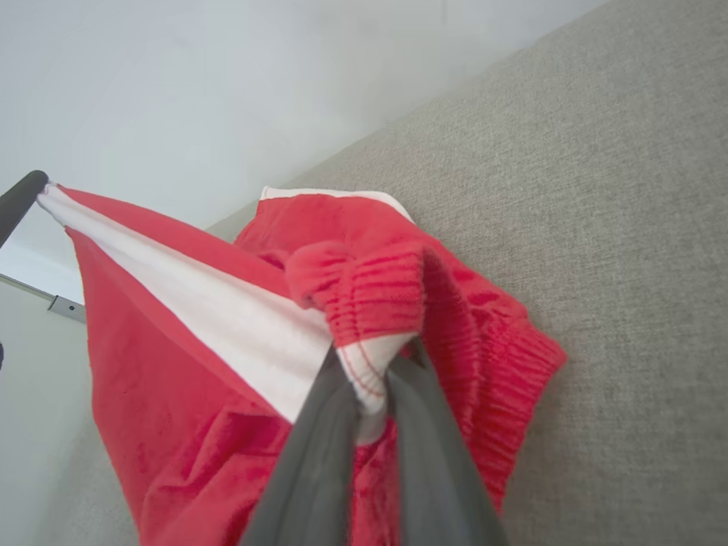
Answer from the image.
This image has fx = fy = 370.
Estimate, in the real 3D scene, the distance from the spot at (318, 113) to the spot at (312, 61). [cm] Just the number.

6.2

Work out how far the spot at (660, 502) is from the camera's viewpoint. [cm] Just the number.

7.9

Checking: how far is the spot at (312, 61) from my camera right now (cm)? Just the number.

44.3

Say which is nearer to the lens: the spot at (401, 171) or the spot at (658, 229).

spot at (658, 229)

which one closer to camera, the spot at (516, 90) or the spot at (31, 303)?

spot at (516, 90)

